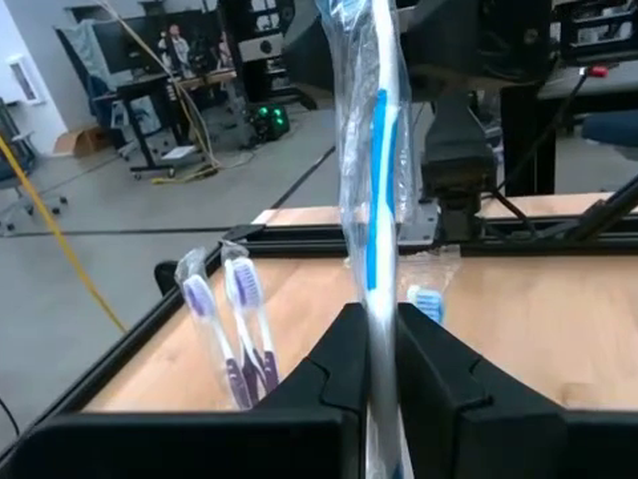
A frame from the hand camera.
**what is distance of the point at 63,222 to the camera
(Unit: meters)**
3.83

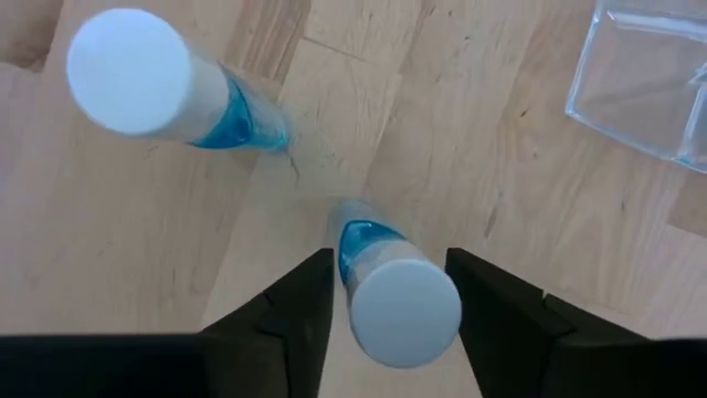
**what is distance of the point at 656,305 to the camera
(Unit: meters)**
0.17

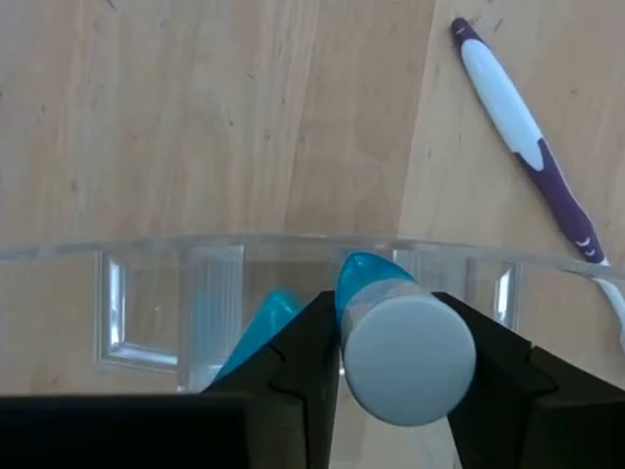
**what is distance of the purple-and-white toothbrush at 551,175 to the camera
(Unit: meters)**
0.17

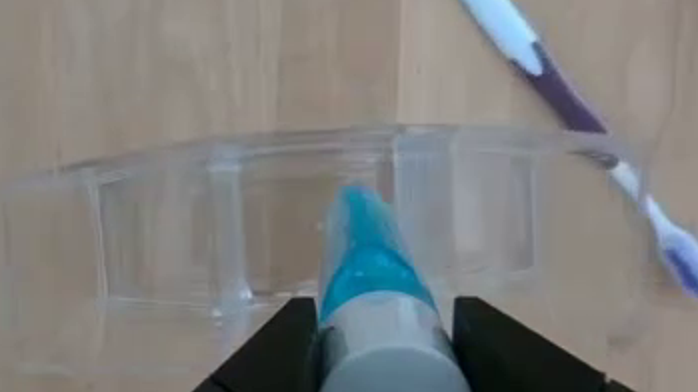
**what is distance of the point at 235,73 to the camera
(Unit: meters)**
0.25

